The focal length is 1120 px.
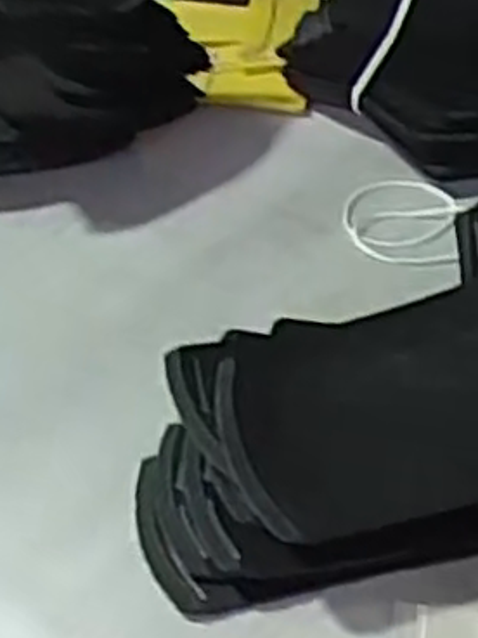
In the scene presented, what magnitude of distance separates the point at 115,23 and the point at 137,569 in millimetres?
273

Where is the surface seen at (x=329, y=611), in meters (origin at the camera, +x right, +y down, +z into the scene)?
(0.027, 0.087, 0.336)

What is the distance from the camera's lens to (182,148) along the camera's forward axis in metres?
0.58

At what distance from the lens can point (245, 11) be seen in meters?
0.70

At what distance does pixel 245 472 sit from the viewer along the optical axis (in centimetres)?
33.9

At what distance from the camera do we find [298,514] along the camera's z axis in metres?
0.33

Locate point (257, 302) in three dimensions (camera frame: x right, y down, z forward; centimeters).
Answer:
(0.8, -0.7, 46.7)

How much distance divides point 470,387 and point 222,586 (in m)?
0.10

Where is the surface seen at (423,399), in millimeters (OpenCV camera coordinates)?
(59, 26, 354)

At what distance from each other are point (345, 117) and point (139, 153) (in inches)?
4.22

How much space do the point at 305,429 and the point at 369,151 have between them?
23.5 centimetres

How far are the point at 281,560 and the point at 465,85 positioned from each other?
0.837ft

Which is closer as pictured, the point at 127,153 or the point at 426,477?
the point at 426,477

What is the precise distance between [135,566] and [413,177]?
24.1cm

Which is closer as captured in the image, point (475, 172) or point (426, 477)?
point (426, 477)

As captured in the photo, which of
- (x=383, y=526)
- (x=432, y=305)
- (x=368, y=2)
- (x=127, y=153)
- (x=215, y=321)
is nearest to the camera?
(x=383, y=526)

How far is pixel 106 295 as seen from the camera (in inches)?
19.23

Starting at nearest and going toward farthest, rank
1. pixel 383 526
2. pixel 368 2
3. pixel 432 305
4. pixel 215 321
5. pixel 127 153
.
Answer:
pixel 383 526 < pixel 432 305 < pixel 215 321 < pixel 368 2 < pixel 127 153

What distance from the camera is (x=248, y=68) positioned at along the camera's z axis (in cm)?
61.5

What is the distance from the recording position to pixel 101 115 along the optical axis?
1.708 ft

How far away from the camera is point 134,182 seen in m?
0.56

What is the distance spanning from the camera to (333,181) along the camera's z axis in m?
0.53

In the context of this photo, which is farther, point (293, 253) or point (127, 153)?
point (127, 153)
